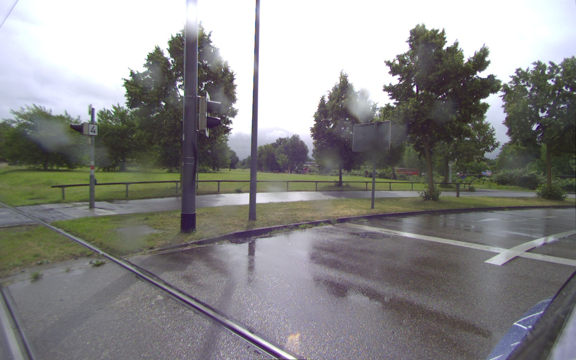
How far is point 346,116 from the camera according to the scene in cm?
2143

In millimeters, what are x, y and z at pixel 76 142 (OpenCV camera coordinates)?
(-30442, -4880, 43629)

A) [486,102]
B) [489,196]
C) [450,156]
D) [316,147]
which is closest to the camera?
[486,102]

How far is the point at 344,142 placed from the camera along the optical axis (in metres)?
22.1

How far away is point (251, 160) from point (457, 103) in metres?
11.0

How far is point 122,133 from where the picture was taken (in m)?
42.1

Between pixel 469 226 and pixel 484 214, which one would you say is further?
pixel 484 214

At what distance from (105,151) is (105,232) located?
3956 cm

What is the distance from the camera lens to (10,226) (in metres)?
7.50

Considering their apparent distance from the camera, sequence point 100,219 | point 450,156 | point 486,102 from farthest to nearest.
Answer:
point 450,156, point 486,102, point 100,219

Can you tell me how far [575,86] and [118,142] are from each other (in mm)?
45841

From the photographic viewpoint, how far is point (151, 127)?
658 inches

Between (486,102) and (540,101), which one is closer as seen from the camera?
(486,102)

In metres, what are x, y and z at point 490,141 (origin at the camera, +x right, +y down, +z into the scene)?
(17.54, -2.89, 25.27)

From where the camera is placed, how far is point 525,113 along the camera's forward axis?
64.4ft

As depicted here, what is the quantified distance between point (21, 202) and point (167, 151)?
29.4 meters

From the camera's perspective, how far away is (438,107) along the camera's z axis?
48.7 feet

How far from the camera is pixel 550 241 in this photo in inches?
273

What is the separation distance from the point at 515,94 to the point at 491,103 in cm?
748

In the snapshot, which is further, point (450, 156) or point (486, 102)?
point (450, 156)

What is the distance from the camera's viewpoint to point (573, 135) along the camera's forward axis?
17.5 meters

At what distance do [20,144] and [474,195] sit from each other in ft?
160

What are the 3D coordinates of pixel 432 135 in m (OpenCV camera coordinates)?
(8.67, -2.33, 17.41)
